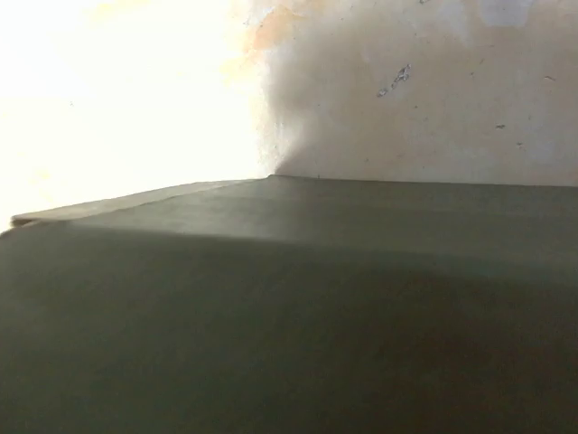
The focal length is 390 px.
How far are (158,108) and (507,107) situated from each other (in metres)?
0.114

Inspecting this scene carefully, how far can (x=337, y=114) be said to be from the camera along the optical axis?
129 millimetres

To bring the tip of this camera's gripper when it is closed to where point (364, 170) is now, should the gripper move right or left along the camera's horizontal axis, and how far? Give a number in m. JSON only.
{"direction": "right", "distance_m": 0.036}

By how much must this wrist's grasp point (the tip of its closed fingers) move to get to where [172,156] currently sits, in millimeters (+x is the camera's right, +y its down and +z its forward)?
(-35, -43, 2)

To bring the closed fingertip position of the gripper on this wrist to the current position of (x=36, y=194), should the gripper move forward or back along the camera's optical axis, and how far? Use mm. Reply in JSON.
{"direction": "forward", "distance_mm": 30}

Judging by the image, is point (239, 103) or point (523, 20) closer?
point (523, 20)

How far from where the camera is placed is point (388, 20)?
112mm

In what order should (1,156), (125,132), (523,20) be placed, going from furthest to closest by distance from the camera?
(1,156)
(125,132)
(523,20)

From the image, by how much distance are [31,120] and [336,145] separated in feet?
0.417

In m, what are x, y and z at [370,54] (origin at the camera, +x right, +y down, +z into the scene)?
(0.024, -0.048, 0.117)

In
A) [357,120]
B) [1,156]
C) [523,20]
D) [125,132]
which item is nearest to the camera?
[523,20]

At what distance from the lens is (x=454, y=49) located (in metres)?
0.112

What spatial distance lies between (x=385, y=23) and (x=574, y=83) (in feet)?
0.177

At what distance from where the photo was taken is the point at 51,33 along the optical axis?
13.3 cm

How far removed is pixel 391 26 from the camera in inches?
4.42

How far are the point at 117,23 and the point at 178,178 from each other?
59 mm

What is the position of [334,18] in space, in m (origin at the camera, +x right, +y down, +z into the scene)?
(0.013, -0.058, 0.114)

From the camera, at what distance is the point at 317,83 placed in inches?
4.91

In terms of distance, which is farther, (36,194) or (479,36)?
(36,194)

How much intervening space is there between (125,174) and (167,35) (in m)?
0.061

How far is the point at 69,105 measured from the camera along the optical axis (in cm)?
14.8

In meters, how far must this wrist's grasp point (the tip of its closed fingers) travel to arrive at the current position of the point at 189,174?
0.047

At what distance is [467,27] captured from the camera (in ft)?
0.357

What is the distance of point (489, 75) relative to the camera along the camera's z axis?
0.374 feet

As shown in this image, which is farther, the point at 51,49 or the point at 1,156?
the point at 1,156

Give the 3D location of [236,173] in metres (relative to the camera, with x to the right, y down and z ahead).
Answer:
(-0.020, -0.017, 0.149)
